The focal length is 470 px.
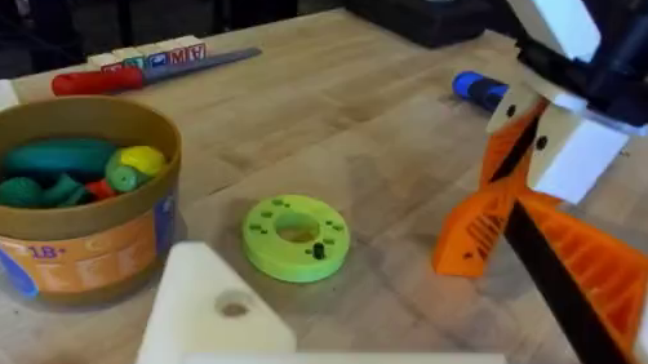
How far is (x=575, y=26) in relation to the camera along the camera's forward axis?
0.924 ft

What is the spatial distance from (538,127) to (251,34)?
0.556 metres

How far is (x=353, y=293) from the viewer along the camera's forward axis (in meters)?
0.364

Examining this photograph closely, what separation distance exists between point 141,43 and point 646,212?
9.192 feet

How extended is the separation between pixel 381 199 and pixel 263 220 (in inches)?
5.21

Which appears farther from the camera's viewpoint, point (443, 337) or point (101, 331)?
point (443, 337)

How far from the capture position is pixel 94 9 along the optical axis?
10.171 ft

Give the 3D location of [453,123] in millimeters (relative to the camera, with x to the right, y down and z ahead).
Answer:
(165, -75, 615)

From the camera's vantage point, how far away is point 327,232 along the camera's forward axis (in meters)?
0.386

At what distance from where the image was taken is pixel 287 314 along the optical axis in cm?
33.8

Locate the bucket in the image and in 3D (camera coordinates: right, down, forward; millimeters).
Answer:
(78, 253), at (-146, 43, 271)

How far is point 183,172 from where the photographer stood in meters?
0.450

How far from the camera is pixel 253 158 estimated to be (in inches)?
19.20

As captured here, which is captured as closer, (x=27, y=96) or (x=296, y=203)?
(x=296, y=203)

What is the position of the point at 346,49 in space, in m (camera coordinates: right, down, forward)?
(0.036, -0.214, 0.769)

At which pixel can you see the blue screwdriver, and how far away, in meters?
(478,85), 0.647 meters

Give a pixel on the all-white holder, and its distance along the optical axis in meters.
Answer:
(212, 324), 0.110 meters

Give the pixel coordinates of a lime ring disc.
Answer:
(297, 236)

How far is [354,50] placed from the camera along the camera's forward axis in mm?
769

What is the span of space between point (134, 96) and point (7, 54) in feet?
8.157

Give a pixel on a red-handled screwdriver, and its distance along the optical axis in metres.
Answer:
[111,76], 0.535 metres
